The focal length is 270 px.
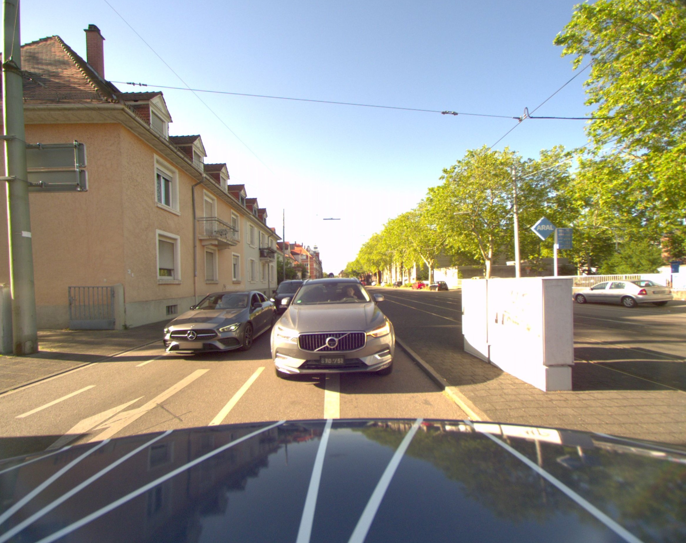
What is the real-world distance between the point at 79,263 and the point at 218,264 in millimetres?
7926

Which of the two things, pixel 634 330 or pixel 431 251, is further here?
pixel 431 251

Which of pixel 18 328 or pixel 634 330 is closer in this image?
pixel 18 328

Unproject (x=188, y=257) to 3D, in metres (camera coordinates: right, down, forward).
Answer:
(-7.85, -0.68, 13.10)

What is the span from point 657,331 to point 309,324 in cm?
987

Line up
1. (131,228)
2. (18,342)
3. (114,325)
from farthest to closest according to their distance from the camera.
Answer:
(131,228), (114,325), (18,342)

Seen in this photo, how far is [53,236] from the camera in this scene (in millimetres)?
8778

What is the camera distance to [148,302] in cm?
1007

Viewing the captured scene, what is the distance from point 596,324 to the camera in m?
8.80

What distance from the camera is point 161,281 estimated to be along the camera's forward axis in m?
11.3

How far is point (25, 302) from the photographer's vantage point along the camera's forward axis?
553 centimetres

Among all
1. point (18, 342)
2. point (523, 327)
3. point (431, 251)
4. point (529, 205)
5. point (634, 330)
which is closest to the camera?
point (523, 327)

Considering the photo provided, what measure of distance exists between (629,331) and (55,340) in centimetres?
1641

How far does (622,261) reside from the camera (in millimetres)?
22884

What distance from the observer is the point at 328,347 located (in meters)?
3.49

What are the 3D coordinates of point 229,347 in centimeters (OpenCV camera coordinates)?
(-243, 162, 548)

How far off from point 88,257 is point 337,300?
8.93m

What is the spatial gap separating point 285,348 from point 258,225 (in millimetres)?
23999

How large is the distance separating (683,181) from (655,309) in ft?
22.7

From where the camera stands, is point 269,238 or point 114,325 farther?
point 269,238

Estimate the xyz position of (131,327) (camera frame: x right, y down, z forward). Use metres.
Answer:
(-7.60, 2.00, 9.07)

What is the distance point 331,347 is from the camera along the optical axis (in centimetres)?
362

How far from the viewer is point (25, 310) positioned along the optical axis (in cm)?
549
